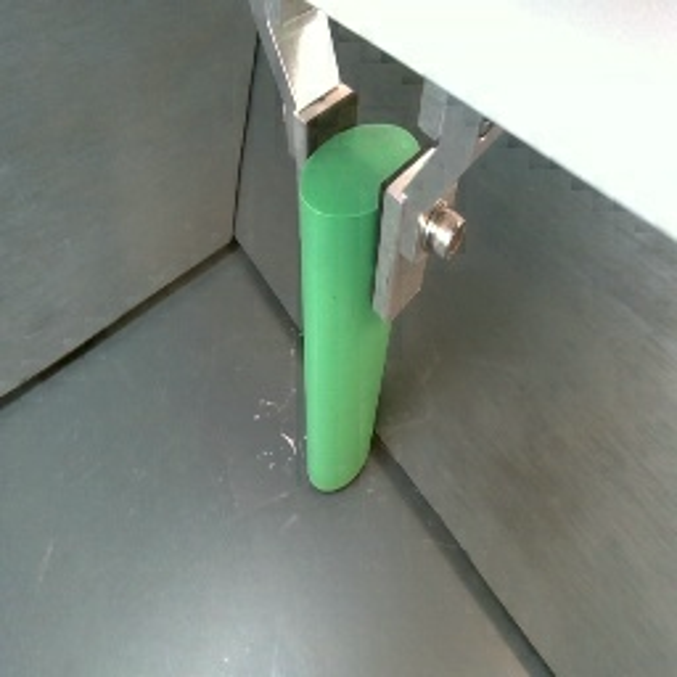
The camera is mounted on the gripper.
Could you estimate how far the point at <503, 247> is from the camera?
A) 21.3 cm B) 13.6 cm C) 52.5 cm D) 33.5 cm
A
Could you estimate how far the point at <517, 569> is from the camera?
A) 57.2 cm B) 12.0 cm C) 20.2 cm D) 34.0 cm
C
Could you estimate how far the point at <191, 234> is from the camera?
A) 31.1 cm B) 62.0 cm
A
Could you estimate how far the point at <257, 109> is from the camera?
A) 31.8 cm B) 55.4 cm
A
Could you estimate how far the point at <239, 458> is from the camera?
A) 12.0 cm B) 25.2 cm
B
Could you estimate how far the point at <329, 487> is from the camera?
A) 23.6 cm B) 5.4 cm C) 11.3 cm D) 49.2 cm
A
